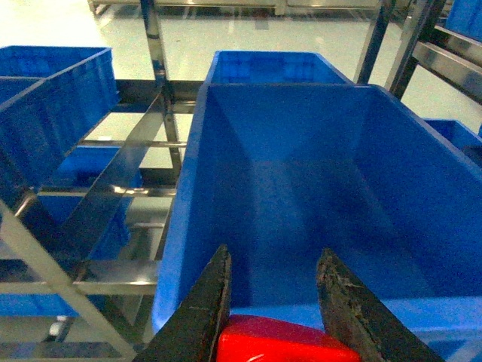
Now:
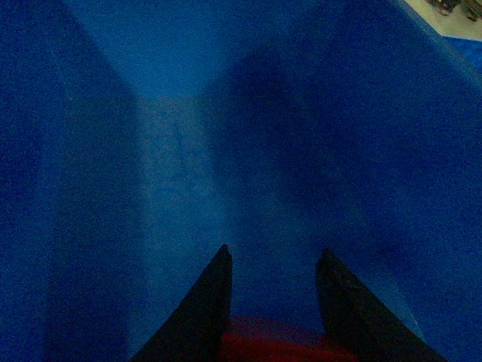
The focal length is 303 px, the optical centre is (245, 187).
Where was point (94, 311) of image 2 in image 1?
[232, 248]
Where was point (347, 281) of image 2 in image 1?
on the gripper
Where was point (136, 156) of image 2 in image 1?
[251, 186]
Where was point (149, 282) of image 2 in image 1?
[258, 239]
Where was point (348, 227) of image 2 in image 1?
[379, 227]
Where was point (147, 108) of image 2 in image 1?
[256, 164]
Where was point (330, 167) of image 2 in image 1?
[369, 196]
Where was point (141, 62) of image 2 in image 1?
[255, 139]
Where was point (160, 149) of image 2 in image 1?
[263, 183]
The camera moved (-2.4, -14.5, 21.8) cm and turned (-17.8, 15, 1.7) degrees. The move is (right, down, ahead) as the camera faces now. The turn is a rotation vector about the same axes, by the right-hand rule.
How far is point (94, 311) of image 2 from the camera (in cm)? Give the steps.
Same point in image 1: (232, 248)
Lens distortion: small
With the camera's turn undone = (232, 248) rotated by (17.8, -15, -1.7) degrees = (150, 155)
Parallax in y = 155 − 311 = -156 px
Pixels from centre = 155 − 187 = -32 px
Depth = (focal length × move down − pixels from centre × move ahead) ÷ parallax = (303 × (-14.5) − (-32) × 21.8) ÷ (-156) = (-4393.5 − (-697.6)) ÷ (-156) = -3695.9 ÷ (-156) = 23.7 cm
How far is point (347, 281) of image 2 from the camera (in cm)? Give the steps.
Same point in image 1: it moves with the camera, so can't triangulate
Depth ≈ 8.2 cm
